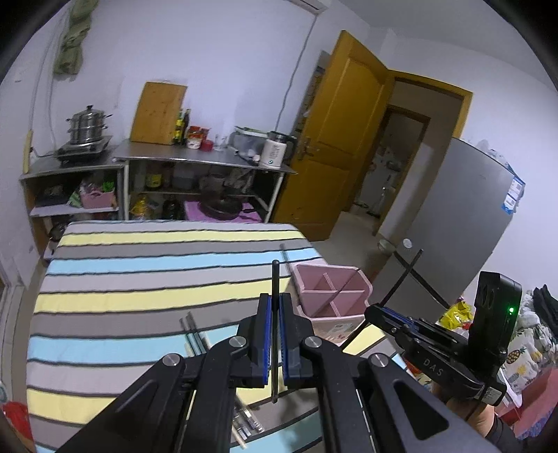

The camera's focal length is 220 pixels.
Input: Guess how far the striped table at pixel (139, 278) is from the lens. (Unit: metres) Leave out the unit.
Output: 0.38
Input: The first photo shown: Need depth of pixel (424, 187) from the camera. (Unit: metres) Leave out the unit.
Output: 2.28
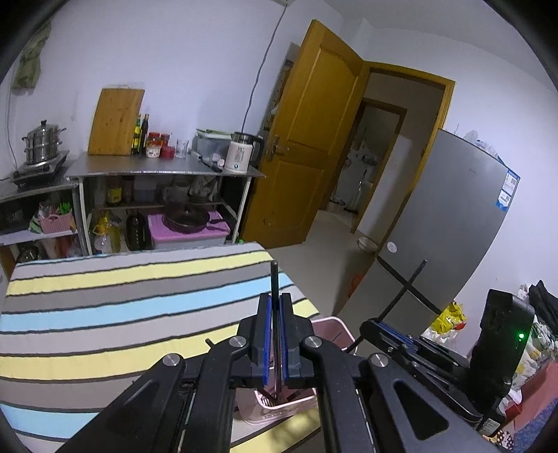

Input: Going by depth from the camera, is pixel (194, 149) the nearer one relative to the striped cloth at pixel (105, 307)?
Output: no
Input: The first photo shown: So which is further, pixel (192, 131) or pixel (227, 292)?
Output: pixel (192, 131)
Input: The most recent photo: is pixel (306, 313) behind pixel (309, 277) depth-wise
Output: no
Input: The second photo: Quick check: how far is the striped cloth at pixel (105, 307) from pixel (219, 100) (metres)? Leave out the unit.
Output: 1.49
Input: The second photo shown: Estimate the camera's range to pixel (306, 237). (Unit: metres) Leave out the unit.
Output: 2.25
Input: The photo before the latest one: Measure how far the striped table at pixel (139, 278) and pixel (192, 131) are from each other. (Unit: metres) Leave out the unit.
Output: 1.30
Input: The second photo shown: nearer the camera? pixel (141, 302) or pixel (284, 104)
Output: pixel (141, 302)
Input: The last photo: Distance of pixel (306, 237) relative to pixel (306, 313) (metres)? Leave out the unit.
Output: 1.81
